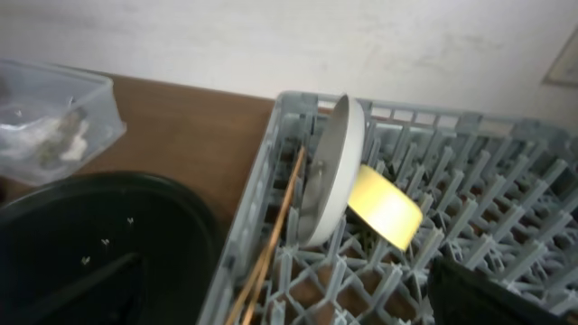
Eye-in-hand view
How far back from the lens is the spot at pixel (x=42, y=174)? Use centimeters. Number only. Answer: 46.2
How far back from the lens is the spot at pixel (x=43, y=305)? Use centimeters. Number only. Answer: 6.1
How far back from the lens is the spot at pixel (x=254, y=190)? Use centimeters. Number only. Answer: 34.5
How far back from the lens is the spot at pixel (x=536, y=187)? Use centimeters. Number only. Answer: 42.4
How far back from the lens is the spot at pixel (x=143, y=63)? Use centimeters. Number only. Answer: 73.7
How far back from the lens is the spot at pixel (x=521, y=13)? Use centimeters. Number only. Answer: 49.7
